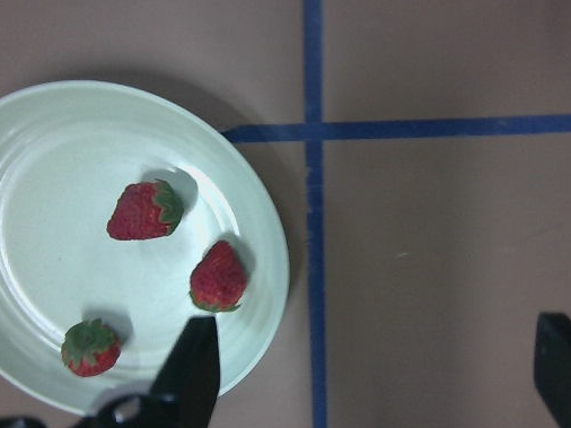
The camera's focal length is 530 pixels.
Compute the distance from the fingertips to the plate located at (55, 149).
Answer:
Approx. 23.3 cm
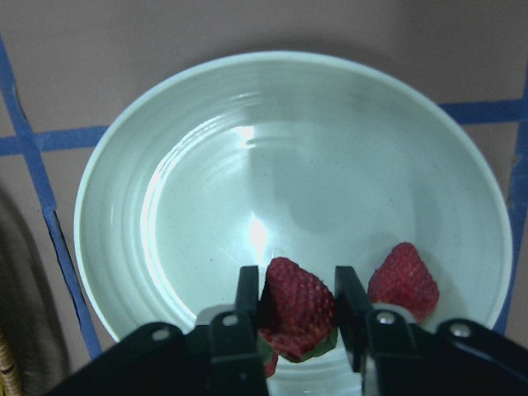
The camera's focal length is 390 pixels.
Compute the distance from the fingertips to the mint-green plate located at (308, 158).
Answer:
Approx. 5.9 cm
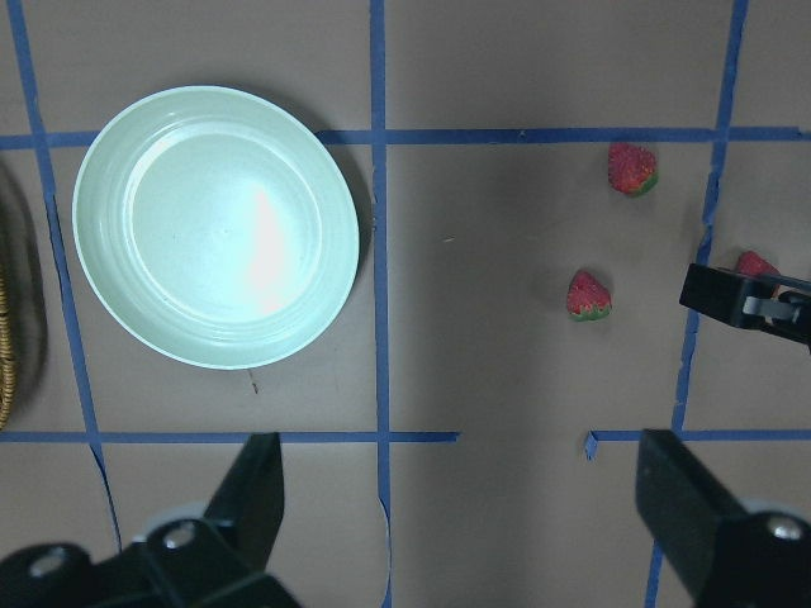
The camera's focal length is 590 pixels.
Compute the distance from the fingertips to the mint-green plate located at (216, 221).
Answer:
Approx. 32.2 cm
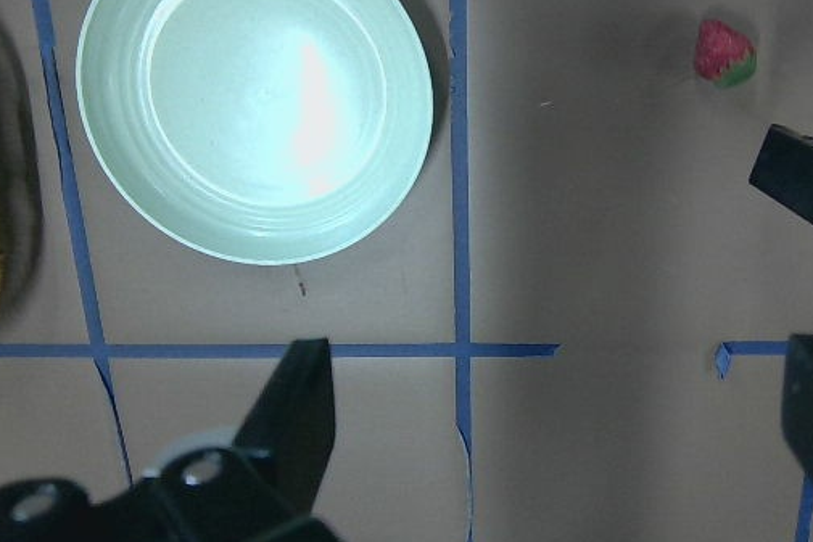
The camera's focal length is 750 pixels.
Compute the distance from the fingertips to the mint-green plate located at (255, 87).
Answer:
Approx. 32.8 cm
